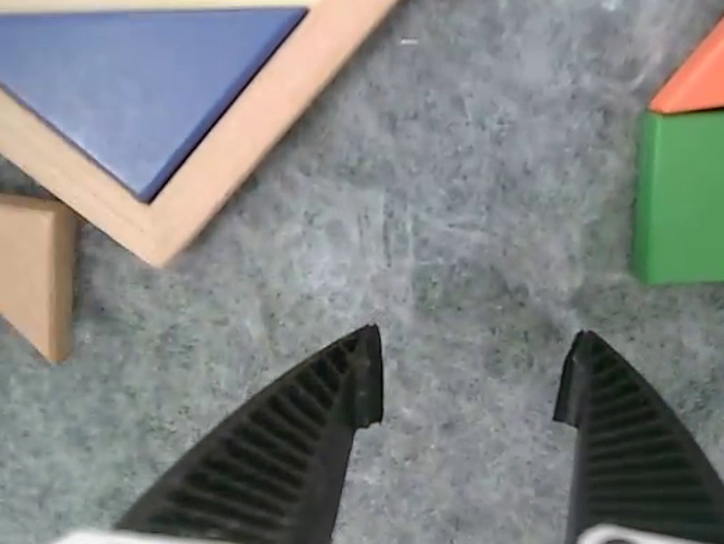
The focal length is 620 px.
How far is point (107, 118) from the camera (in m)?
0.12
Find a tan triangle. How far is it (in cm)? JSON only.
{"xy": [31, 263], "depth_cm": 12.8}
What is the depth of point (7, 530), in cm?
15.3
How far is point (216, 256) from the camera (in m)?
0.14
